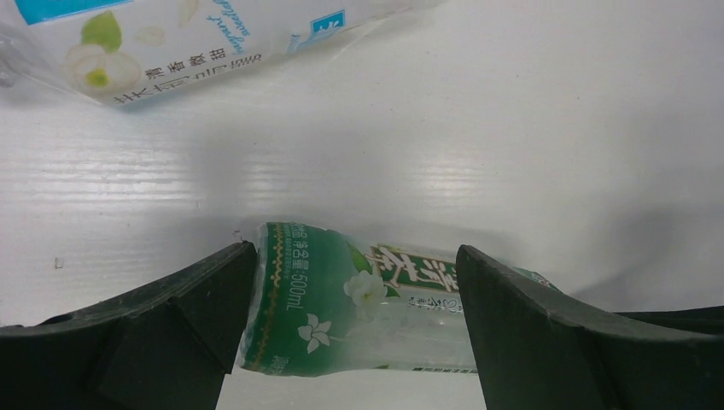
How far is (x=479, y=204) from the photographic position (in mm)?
241

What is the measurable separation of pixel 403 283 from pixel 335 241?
35mm

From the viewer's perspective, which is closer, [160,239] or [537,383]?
[537,383]

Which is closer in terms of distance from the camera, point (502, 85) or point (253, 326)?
point (253, 326)

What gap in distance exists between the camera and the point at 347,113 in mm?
205

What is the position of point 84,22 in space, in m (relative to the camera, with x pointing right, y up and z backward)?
(-0.086, 0.057, -0.111)

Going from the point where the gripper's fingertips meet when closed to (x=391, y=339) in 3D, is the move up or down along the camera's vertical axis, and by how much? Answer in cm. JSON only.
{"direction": "down", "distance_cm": 3.7}

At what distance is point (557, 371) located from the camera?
69 millimetres

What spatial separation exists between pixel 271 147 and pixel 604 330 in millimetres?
165

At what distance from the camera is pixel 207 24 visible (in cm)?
12.8

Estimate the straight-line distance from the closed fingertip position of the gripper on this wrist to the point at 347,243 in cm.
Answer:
1.5

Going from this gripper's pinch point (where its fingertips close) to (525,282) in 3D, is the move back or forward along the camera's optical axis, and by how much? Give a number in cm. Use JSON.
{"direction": "back", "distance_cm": 4.9}

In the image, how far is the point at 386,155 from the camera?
21.5 centimetres

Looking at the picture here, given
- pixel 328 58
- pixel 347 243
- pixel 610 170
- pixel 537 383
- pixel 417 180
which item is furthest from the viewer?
pixel 610 170

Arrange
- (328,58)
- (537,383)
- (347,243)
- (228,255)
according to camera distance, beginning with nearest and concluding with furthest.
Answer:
(537,383) < (228,255) < (347,243) < (328,58)

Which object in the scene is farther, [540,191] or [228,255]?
[540,191]

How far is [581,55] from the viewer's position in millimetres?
265

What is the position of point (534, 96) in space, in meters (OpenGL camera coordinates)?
(0.114, 0.077, -0.251)

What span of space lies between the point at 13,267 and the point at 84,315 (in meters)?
0.122

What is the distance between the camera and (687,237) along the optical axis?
32.5 centimetres

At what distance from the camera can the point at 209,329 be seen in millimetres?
107

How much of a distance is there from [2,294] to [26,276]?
0.011 metres

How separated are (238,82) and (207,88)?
1.5 cm

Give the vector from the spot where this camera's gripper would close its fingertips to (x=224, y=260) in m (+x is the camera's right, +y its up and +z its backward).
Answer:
(-0.041, 0.000, 0.031)

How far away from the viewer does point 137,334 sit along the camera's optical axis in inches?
2.92

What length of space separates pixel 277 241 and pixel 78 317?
7.4cm

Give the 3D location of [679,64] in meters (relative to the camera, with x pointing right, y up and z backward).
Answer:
(0.259, 0.120, -0.305)
